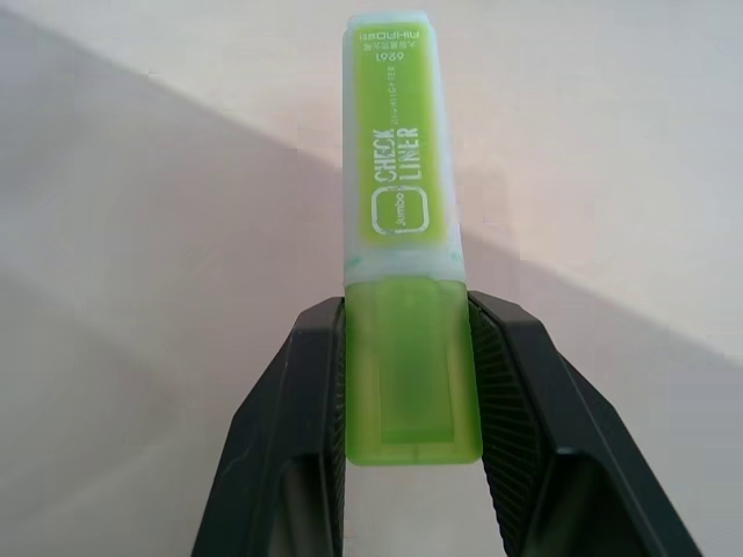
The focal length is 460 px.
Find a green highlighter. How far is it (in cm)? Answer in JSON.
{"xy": [411, 391], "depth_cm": 8.1}
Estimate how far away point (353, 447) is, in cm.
7.9
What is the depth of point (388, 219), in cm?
9.3
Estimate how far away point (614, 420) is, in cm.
6.2
